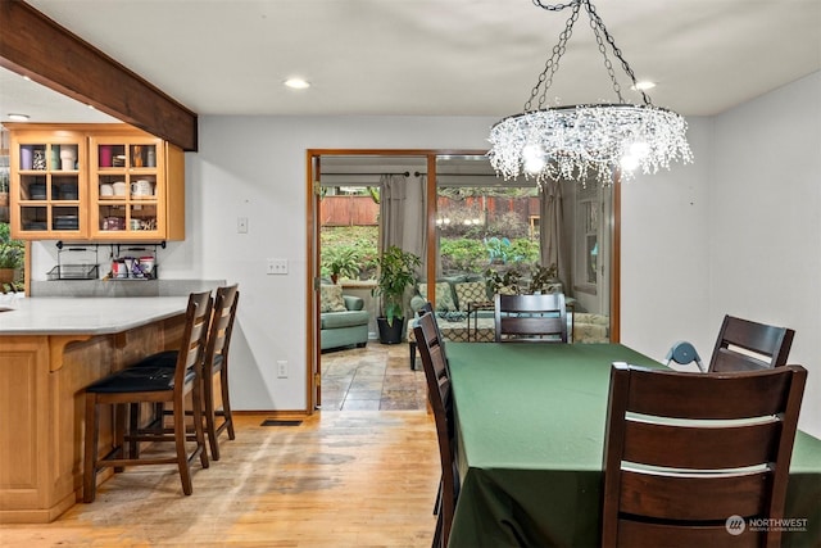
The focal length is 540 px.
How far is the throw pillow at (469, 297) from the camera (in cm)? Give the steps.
Opposite edges: (456, 298), (486, 290)
Real size: about 29.8 cm
Size in pixels = sqrt((486 - 456)^2 + (298 - 290)^2) = 31 px
Depth = focal length * real size / size in pixels = 540 * 29.8 / 31 = 519.1 cm
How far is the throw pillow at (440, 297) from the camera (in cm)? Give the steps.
Opposite edges: (420, 294), (453, 294)
Real size: about 30.4 cm
Size in pixels = 453 - 420 = 33 px
Depth = focal length * real size / size in pixels = 540 * 30.4 / 33 = 497.5 cm
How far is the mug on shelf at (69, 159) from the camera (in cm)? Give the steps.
Opposite edges: (68, 145), (68, 170)
Real size: about 17.5 cm
Size in pixels = 170 - 145 = 25 px
Depth = focal length * real size / size in pixels = 540 * 17.5 / 25 = 378.0 cm
